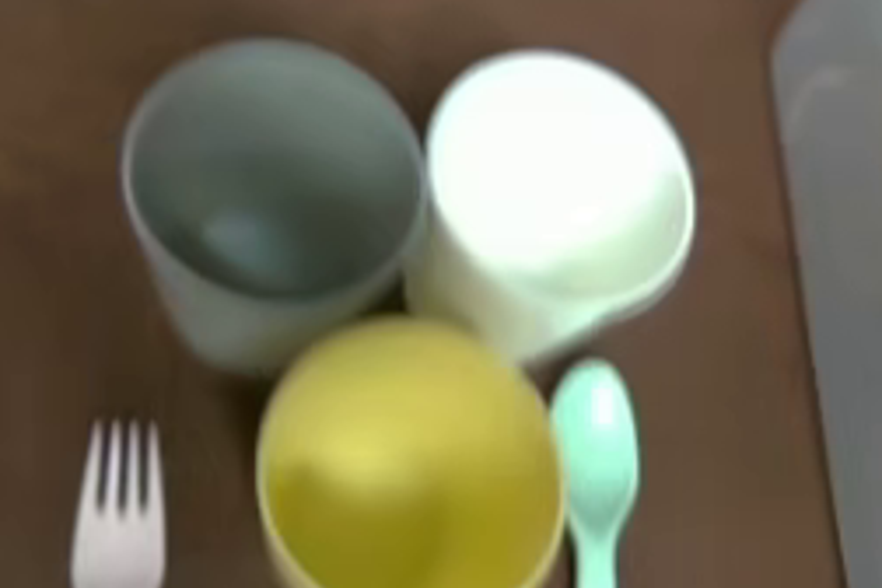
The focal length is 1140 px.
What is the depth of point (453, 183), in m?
0.319
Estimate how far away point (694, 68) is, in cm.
43.8
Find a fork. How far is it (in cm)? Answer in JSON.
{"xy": [124, 488], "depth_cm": 33.6}
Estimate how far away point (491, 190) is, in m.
0.336
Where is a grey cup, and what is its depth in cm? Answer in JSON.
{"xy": [271, 155], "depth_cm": 34.2}
